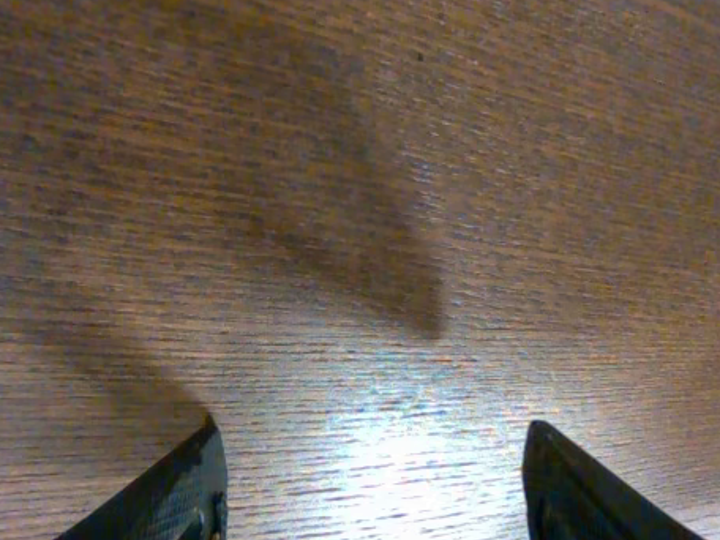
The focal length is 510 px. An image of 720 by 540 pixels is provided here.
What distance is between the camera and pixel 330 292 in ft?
0.315

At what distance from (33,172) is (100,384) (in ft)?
0.118

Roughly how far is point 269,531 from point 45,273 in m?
0.068

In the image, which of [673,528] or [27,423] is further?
[27,423]

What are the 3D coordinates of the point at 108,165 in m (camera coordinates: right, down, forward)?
(-0.038, -0.016, 0.078)

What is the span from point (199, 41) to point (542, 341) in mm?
92

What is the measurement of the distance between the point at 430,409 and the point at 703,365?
8.4 cm

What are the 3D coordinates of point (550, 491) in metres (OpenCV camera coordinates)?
(0.030, 0.035, 0.079)

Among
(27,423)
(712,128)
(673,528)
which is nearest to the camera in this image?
(673,528)

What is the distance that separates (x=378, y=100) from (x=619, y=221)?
0.063 meters

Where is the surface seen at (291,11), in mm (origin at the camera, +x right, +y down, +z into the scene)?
(-11, -40, 79)

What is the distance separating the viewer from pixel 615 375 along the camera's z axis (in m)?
0.127

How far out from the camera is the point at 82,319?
0.274ft

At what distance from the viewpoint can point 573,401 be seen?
0.126 meters

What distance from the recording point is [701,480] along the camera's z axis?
15.5 cm

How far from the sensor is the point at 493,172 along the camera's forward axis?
99 millimetres

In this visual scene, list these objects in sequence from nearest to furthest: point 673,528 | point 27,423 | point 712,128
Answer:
point 673,528 → point 27,423 → point 712,128

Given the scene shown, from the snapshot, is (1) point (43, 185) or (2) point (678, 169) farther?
(2) point (678, 169)

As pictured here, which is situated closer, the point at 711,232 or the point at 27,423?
the point at 27,423

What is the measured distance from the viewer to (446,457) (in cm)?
11.8

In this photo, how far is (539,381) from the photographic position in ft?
0.393

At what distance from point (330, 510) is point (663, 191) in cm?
10.3

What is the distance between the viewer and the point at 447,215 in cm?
9.8
